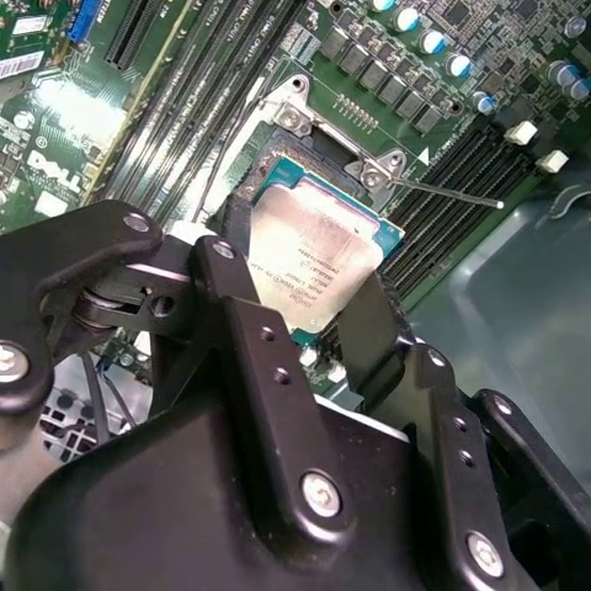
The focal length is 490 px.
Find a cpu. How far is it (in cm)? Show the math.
Pixel: (320, 254)
Endpoints: (249, 204), (358, 288)
Apparent size = sqrt((358 - 249)**2 + (288 - 204)**2) = 138 px
Physical size ~ 4.5 cm
Depth = focal length * physical size / apparent size = 490 * 4.5 / 138 = 16.0 cm
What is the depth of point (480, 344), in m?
0.214
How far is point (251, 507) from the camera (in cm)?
6.5
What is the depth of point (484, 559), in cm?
6.8
